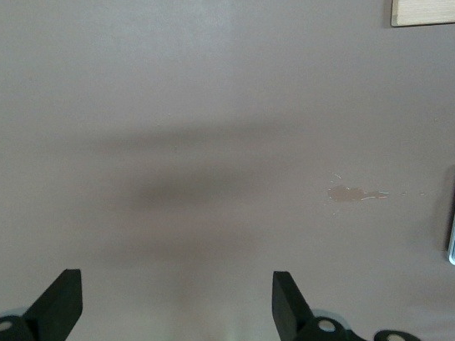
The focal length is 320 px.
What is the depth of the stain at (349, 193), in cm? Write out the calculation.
Physical size ≈ 11.1 cm
Edge pixels: (328, 193), (387, 193)
Size in the image = 387 - 328 = 59 px
Distance = focal length × physical size / size in the image = 320 × 11.1 / 59 = 60.2 cm
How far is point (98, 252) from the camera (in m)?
0.59
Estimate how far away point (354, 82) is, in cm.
52.7
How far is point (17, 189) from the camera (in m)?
0.55
